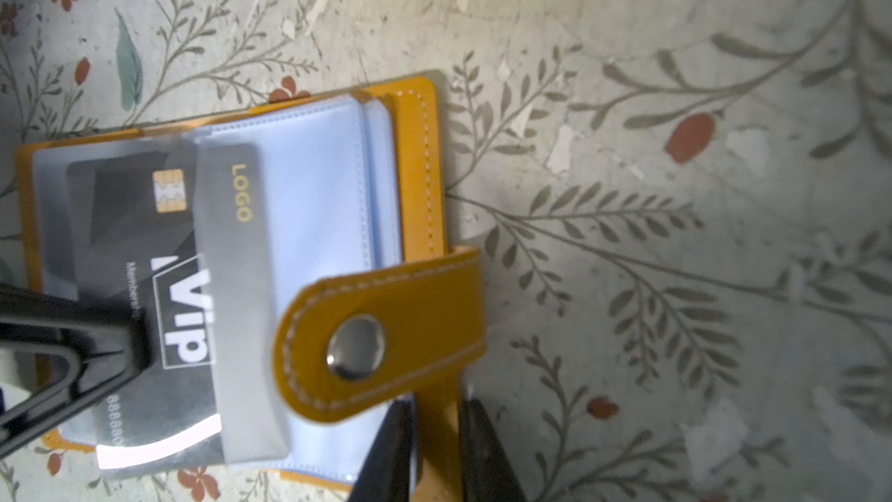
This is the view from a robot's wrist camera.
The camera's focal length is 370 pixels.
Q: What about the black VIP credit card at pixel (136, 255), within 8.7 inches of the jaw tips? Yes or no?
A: yes
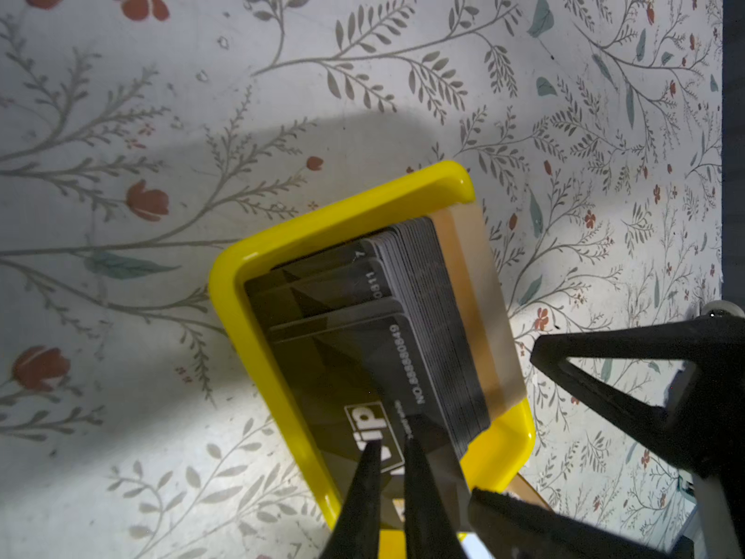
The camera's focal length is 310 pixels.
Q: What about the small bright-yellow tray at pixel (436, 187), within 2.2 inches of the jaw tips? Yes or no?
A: no
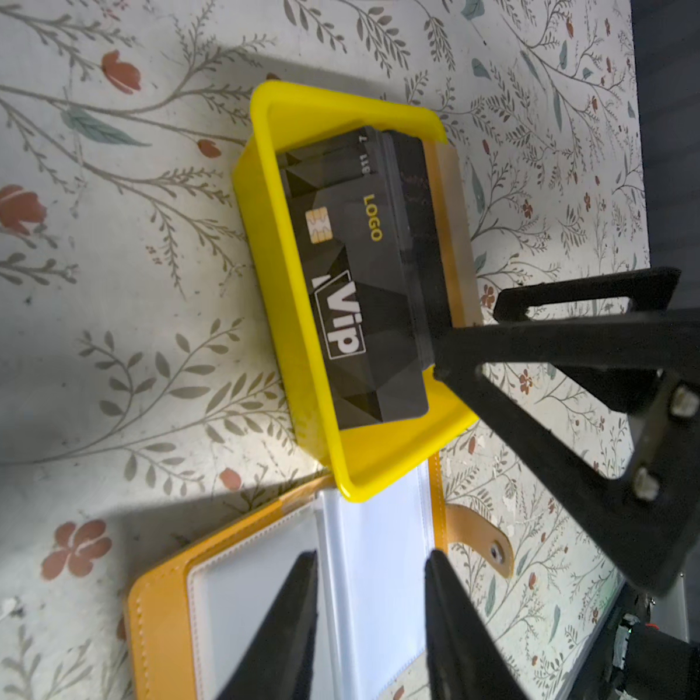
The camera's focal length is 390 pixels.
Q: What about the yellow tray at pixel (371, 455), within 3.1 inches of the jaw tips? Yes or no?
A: yes
